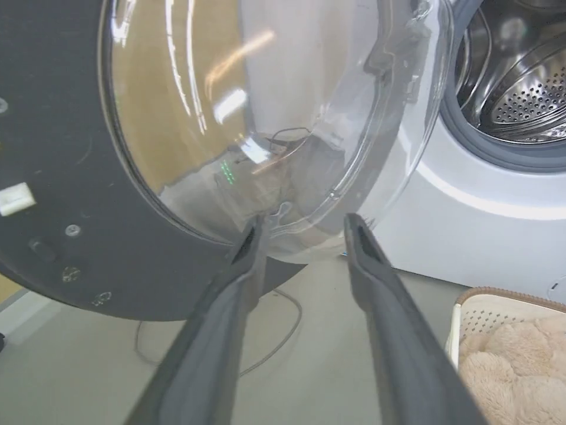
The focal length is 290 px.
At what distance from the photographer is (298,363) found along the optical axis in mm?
554

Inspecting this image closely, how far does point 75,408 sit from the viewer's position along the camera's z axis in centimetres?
53.5

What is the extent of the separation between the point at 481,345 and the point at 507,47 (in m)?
0.670

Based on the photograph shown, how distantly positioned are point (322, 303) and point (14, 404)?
0.612 m

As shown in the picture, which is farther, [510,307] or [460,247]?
[460,247]

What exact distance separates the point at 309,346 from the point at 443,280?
0.337 metres

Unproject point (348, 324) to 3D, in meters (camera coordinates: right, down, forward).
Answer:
(0.136, 0.236, 0.599)

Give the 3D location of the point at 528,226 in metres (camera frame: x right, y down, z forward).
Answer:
(0.432, 0.027, 0.460)

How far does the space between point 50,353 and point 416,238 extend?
0.799m

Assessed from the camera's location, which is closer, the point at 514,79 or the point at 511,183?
the point at 511,183

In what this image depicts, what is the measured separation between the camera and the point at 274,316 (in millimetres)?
640

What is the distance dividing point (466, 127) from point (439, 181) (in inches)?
4.09

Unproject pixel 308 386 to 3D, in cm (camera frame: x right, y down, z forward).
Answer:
(4.5, 31.2, 51.8)

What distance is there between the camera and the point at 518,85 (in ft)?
2.075

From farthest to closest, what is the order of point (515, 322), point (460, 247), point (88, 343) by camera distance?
point (88, 343) → point (460, 247) → point (515, 322)

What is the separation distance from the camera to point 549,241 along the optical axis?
45.8 centimetres

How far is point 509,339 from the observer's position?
0.418 meters

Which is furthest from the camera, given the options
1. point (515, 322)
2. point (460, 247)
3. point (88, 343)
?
point (88, 343)

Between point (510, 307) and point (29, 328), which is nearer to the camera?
point (510, 307)

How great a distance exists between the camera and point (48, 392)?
22.22 inches

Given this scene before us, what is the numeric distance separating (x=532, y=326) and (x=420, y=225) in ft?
0.794

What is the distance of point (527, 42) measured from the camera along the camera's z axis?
0.580 meters

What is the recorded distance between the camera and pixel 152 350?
0.611m
